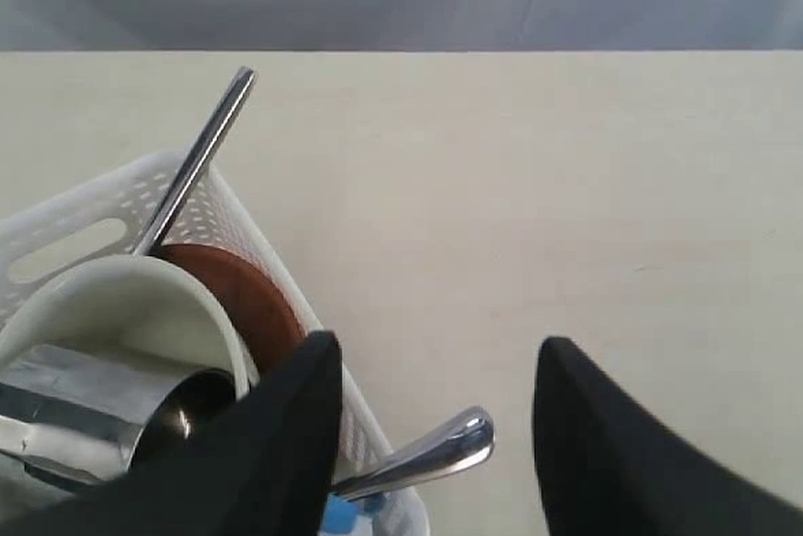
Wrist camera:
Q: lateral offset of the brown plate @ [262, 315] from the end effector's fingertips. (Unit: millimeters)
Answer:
70 mm left.
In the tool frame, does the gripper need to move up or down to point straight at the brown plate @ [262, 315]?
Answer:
Down.
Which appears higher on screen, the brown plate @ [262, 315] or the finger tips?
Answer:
The brown plate @ [262, 315].
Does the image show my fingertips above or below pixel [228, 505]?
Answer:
Above.
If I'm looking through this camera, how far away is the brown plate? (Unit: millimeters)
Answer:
~296 mm.
